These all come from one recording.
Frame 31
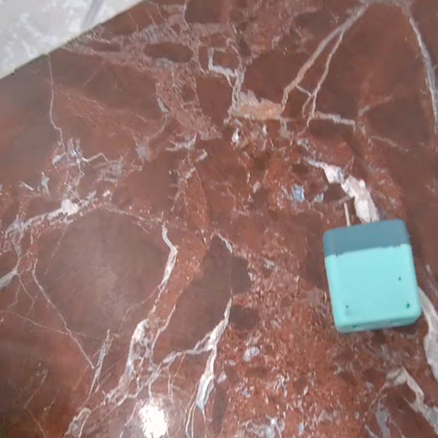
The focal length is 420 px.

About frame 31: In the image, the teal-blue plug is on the right.
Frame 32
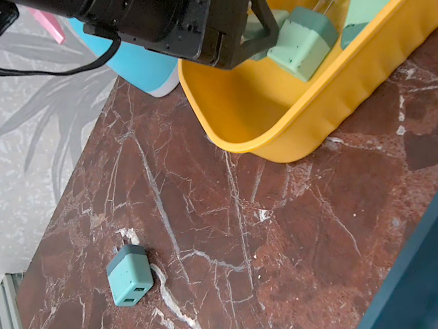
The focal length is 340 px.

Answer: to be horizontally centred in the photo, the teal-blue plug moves right.
